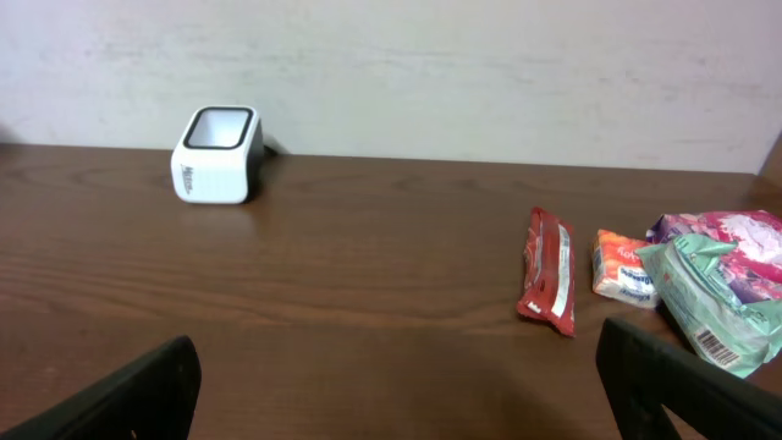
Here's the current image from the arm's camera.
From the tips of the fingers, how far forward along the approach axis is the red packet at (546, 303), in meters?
About 0.193 meters.
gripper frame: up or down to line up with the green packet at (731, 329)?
Move the gripper down.
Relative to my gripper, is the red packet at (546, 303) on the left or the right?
I'm going with right.
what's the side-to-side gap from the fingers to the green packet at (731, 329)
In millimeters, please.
237 millimeters to the right or so.
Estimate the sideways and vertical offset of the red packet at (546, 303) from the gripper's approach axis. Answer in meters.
It's 0.128 meters to the right and 0.125 meters down in the gripper's frame.
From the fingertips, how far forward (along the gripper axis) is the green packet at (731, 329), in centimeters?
14.5 centimeters along the approach axis.
